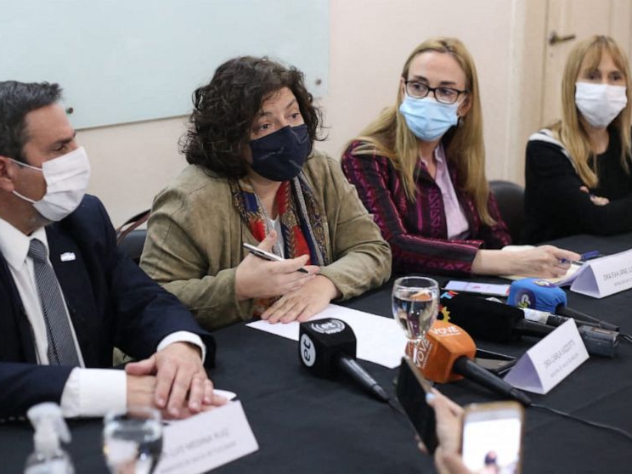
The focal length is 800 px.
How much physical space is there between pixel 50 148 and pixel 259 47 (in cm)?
232

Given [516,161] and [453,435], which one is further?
[516,161]

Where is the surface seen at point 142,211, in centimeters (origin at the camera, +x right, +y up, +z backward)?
(-78, 12, -358)

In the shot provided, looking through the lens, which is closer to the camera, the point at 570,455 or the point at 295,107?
the point at 570,455

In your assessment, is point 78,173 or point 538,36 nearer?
point 78,173

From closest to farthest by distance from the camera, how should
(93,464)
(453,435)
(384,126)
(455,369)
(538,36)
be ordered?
(453,435) < (93,464) < (455,369) < (384,126) < (538,36)

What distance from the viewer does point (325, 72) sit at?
423cm

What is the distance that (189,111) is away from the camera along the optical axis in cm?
369

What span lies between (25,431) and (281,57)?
293cm

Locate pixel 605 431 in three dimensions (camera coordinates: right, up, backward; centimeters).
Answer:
(48, -32, -137)

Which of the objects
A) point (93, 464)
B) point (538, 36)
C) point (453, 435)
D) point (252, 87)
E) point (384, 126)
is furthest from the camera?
point (538, 36)

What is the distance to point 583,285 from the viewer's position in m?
2.15

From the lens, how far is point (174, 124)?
3653 mm

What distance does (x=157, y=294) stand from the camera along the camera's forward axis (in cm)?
186

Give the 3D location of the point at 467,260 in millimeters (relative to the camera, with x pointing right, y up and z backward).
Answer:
(446, -69, -2387)

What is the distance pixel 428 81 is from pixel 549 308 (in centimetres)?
106

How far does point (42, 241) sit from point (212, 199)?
1.75 ft

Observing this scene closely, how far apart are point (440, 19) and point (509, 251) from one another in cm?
271

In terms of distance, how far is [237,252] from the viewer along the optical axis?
217 cm

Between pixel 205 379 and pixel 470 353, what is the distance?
0.50 m

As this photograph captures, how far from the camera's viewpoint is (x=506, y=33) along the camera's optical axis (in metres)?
5.07

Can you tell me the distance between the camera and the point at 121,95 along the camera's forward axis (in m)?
3.40

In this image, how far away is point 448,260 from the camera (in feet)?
7.90
